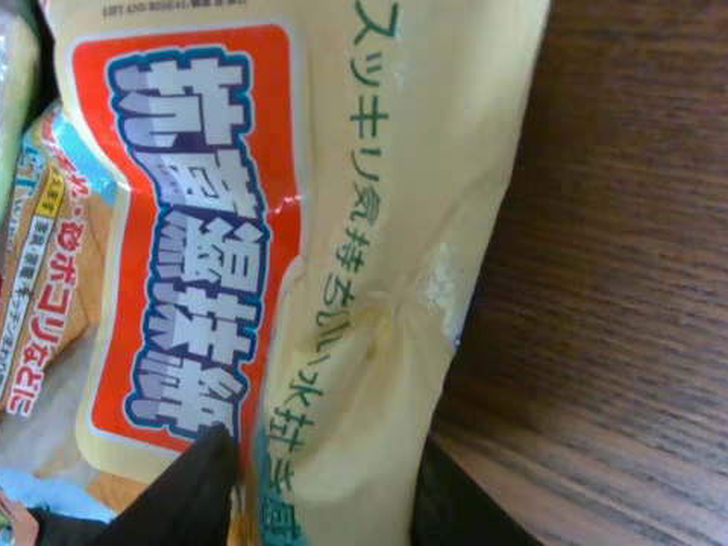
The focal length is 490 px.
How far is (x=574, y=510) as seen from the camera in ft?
0.348

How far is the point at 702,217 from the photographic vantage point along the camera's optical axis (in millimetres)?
89

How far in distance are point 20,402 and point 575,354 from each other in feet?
0.405

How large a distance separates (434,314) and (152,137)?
0.205 ft

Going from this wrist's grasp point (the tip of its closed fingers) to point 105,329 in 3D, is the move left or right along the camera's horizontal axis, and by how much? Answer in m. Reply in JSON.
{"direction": "left", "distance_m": 0.047}

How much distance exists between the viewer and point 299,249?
0.089 m

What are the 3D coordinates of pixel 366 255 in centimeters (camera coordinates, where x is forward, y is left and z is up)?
(7.7, 0.0, 0.3)

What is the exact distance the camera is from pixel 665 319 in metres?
0.094

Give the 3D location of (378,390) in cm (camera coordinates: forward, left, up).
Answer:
(7.9, -0.2, -1.9)

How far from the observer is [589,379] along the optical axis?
0.101 metres

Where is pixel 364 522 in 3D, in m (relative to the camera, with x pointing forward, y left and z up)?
(0.077, 0.000, -0.039)

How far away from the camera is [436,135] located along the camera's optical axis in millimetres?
75

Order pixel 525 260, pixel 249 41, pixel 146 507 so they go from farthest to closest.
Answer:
pixel 525 260, pixel 249 41, pixel 146 507

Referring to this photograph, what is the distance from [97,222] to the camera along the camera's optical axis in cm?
10.6

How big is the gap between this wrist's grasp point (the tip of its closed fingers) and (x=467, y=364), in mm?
39

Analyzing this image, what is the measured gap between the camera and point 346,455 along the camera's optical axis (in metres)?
0.077

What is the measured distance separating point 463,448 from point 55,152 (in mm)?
116

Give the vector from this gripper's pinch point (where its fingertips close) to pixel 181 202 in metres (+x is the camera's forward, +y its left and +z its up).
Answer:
(0.002, 0.027, 0.049)

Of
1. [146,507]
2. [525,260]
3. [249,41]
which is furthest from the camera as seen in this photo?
[525,260]

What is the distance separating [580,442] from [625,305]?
0.097ft

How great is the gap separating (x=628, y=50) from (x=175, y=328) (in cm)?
9.7

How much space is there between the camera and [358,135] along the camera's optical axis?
7.5 cm

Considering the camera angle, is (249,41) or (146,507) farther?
(249,41)

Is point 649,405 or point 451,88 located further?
point 649,405
